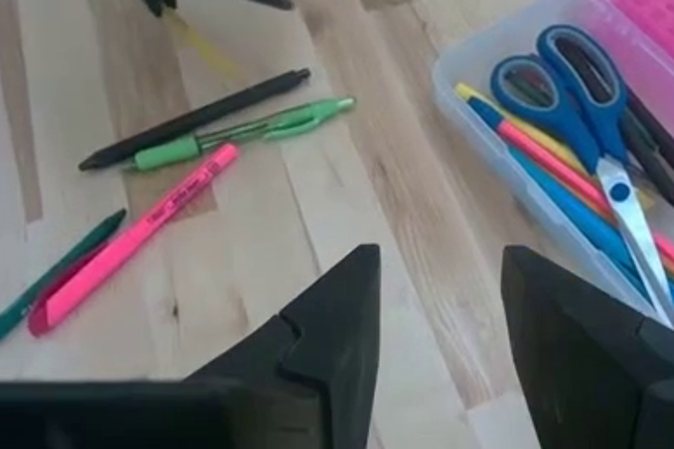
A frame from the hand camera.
The pink marker @ x=63, y=302 would fall on which page of a book spread, right or left, if the image is printed mirrored?
a) right b) left
a)
If a vertical crop line were drawn between the green pen @ x=293, y=122 and the pink marker @ x=63, y=302, which side, right or left, should you keep to retain the green pen @ x=293, y=122?
a) right b) left
a)
